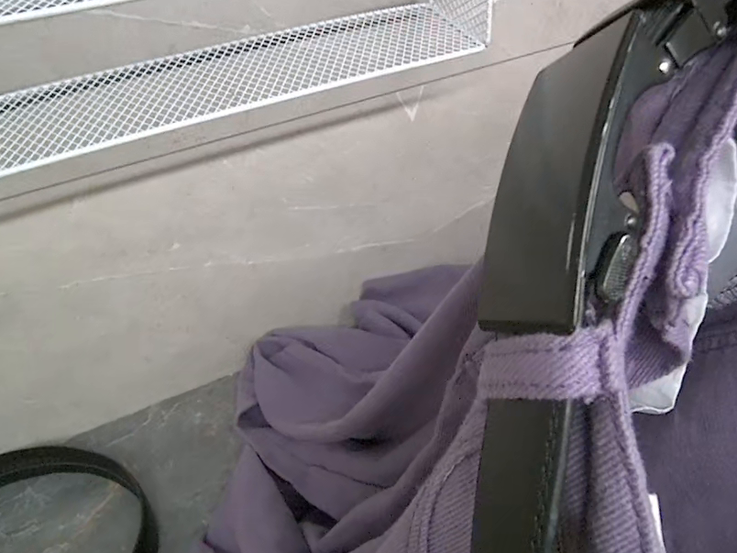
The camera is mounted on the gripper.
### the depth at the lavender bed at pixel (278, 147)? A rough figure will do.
This photo doesn't show any lavender bed.

### Okay, the belt buckle at pixel (691, 15) versus the spot at pixel (431, 204): which one's closer to the camera?
The belt buckle at pixel (691, 15).

### dist the spot at pixel (181, 110) to the spot at pixel (385, 117)? A rough figure will do.
0.23 m.

